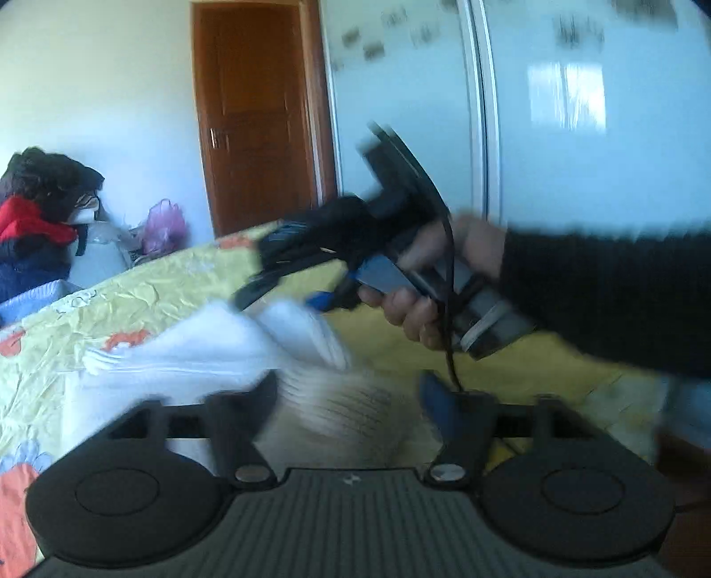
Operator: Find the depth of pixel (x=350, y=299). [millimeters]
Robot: 281
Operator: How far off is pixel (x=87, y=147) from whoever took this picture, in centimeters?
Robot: 154.3
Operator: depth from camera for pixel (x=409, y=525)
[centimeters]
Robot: 4.7
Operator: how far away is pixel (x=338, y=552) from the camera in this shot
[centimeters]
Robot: 4.2
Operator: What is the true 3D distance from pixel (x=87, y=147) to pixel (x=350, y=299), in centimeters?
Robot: 237.1
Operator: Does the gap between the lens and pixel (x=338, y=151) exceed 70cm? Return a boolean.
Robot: true
